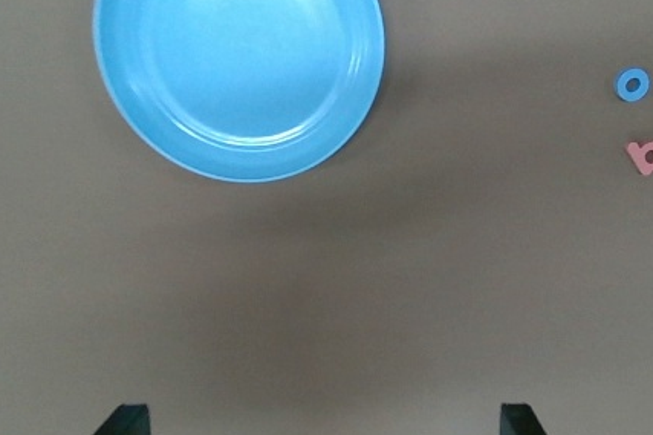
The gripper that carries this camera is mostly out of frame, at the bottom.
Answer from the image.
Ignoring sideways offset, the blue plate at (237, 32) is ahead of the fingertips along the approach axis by 27.3 cm.
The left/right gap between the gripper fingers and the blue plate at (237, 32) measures 8.0 cm left.
